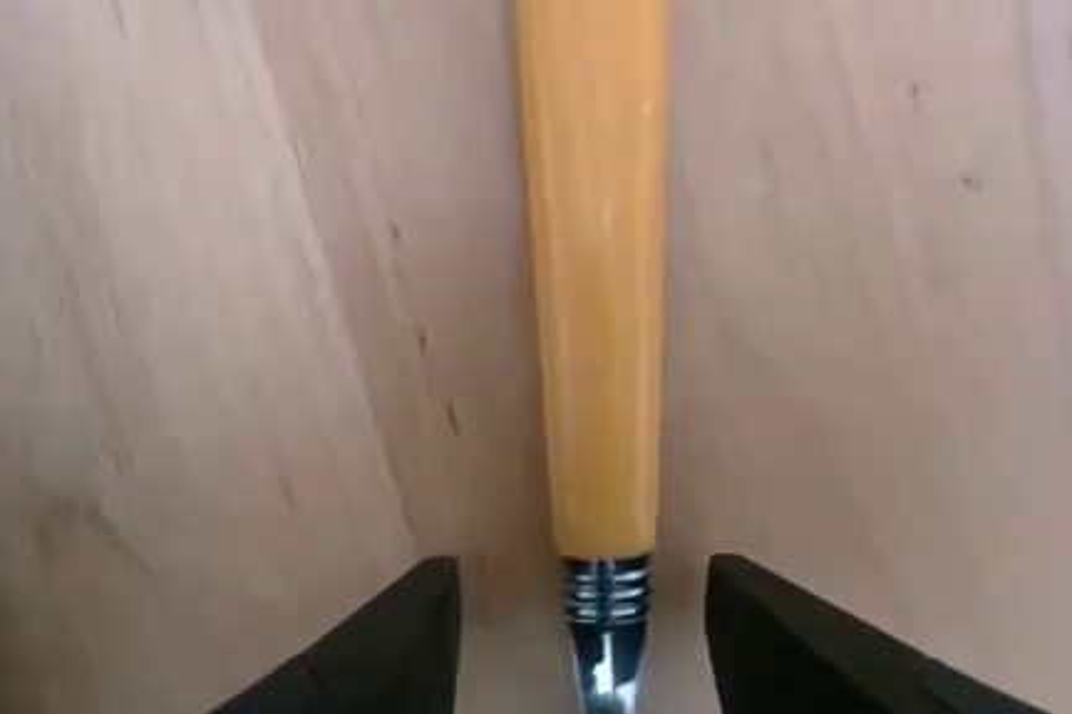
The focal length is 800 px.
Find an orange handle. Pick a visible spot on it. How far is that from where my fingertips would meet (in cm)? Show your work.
Where the fingertips would meet: at (578, 585), depth ≈ 10.9 cm
Orange handle: at (591, 40), depth ≈ 8.2 cm
Forward = object depth - fingertip depth = 8.2 - 10.9 = -2.7 cm
Right of the fingertips ≈ -0.1 cm
Down from the fingertips ≈ -6.1 cm
Straight-line distance = √(forward² + right² + down²) = √((-2.7)² + (-0.1)² + (-6.1)²) = 6.7 cm
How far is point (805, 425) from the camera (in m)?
0.10
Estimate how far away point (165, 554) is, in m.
0.10
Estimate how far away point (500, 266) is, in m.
0.09
